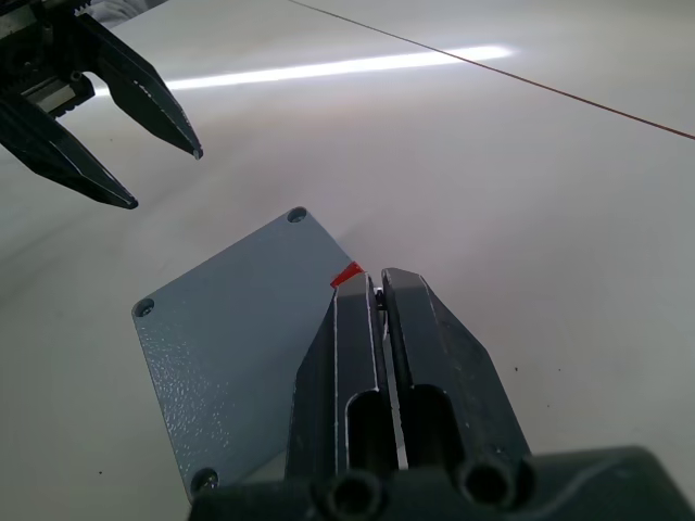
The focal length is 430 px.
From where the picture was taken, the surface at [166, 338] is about 13 cm away.
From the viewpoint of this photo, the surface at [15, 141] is 14 cm away.
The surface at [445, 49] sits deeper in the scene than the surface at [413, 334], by 25 cm.
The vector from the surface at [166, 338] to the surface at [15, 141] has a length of 9 cm.
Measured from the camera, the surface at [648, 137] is 21 cm away.
